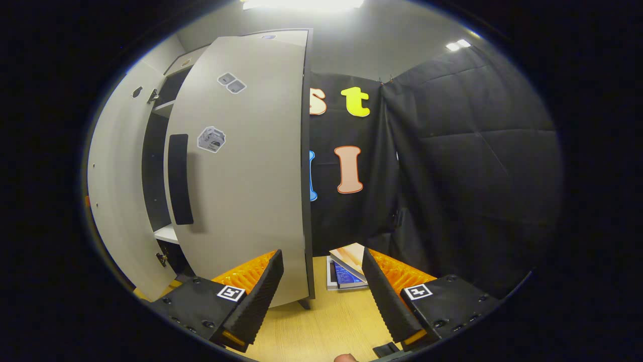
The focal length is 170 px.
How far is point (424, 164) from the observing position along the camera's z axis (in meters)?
0.754

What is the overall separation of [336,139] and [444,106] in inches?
27.49

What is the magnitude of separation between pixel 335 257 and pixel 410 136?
891mm

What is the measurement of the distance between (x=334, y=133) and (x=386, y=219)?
30.06 inches

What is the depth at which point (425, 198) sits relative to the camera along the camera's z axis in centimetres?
77.3

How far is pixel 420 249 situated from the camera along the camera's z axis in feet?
2.645

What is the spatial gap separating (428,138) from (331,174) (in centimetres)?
62.6

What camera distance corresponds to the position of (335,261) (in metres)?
0.713

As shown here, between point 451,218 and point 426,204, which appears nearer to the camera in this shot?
point 451,218

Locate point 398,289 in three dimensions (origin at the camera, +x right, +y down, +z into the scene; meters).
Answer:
(0.048, 0.076, 0.073)

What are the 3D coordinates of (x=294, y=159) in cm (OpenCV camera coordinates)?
(-5.6, -5.7, 31.1)

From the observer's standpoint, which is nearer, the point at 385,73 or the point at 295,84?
the point at 295,84

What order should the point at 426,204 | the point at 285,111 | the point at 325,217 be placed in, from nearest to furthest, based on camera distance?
the point at 285,111 < the point at 426,204 < the point at 325,217

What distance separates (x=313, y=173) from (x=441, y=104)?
86.6cm

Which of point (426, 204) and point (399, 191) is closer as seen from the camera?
point (426, 204)

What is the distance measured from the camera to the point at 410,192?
0.920 metres

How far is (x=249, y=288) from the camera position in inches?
2.99

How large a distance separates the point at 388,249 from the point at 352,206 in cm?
46.7

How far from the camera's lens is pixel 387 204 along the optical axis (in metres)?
1.050

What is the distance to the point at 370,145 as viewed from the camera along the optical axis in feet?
3.498

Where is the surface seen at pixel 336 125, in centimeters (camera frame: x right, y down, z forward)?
(9.0, -44.3, 99.5)

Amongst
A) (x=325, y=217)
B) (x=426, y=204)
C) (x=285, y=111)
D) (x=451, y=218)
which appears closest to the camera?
(x=285, y=111)

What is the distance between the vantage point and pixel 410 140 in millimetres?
844
